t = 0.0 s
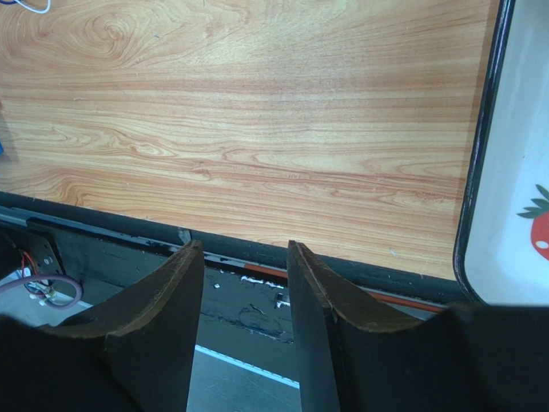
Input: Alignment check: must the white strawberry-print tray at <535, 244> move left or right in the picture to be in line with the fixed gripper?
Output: Left
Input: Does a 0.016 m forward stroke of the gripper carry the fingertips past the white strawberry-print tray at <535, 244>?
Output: No
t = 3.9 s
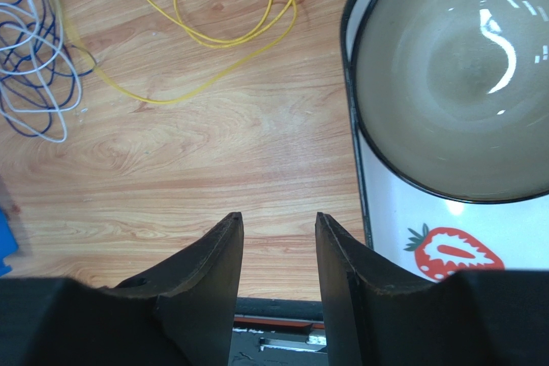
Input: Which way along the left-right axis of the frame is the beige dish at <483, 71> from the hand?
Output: Right
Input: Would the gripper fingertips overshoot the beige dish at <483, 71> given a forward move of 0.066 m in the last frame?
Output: No
